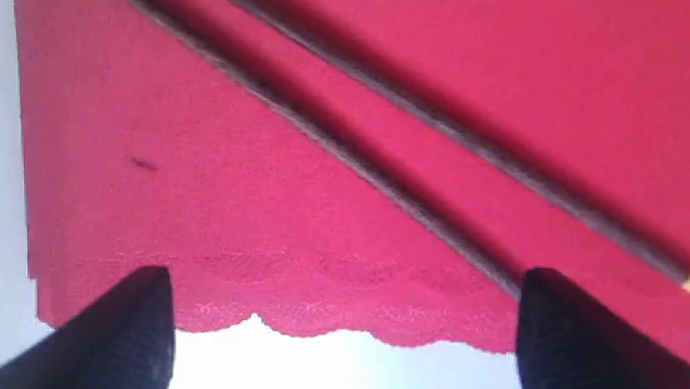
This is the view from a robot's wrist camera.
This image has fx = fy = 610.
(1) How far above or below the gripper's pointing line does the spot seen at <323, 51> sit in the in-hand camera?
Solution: Nudge it 3.6 cm up.
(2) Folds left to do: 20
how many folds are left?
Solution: 20 folds
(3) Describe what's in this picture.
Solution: A pinkish-red cloth with a scalloped edge lies on a pale surface with two thin dark cords or sticks running diagonally across it, and dark gripper fingers show at the bottom corners.
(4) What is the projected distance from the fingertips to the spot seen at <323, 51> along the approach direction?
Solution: 7.4 cm from the fingertips.
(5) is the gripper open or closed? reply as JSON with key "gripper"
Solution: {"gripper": "open"}
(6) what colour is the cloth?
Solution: pinkish red
